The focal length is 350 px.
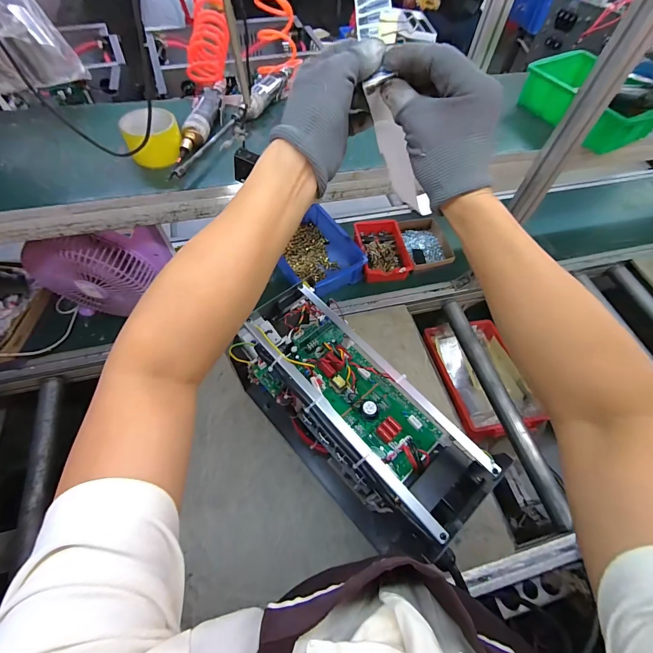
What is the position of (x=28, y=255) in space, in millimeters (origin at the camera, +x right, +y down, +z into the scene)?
(-583, -140, 676)

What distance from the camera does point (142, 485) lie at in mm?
205

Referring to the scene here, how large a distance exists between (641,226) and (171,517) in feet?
5.309

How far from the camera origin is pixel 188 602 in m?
0.594

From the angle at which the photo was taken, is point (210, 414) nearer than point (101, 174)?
No

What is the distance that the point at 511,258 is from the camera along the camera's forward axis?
0.892ft

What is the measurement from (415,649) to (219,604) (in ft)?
1.759

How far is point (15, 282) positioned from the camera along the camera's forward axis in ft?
2.711

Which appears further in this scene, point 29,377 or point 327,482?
point 29,377

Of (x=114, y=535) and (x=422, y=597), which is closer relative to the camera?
(x=114, y=535)

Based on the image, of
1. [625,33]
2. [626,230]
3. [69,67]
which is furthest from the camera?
[626,230]

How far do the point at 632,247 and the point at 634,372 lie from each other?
4.234ft

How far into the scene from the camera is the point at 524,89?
0.752 metres

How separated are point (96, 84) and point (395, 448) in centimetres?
125.9

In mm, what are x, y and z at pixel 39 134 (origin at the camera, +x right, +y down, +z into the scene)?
(-516, -345, 621)

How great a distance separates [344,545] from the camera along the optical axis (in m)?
0.668

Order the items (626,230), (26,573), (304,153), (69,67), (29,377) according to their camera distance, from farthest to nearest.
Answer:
(626,230) → (29,377) → (69,67) → (304,153) → (26,573)

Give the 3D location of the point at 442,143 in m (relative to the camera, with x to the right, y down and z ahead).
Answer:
(0.090, -0.142, 0.269)

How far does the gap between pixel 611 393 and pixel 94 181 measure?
2.322 ft

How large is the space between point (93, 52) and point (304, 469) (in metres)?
1.404

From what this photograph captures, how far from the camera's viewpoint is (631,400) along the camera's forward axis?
0.773 ft

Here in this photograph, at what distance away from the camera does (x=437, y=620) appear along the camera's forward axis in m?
0.270

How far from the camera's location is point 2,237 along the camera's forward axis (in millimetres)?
552
